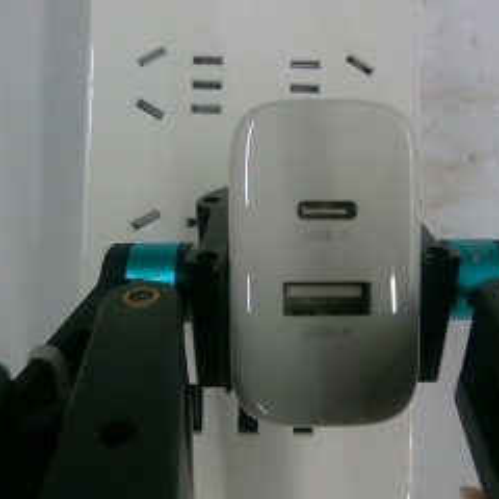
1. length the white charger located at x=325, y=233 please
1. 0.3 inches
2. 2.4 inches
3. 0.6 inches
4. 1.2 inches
2. 2.4 inches
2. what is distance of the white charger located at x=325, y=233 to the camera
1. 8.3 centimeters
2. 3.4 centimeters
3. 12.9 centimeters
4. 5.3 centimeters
1. 8.3 centimeters
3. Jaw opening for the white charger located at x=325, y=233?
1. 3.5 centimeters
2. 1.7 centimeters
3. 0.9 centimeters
1. 3.5 centimeters
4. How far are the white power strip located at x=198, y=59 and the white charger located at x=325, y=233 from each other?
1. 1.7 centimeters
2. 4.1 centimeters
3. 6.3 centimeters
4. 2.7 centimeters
3. 6.3 centimeters
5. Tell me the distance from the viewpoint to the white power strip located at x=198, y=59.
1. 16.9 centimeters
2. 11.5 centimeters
2. 11.5 centimeters
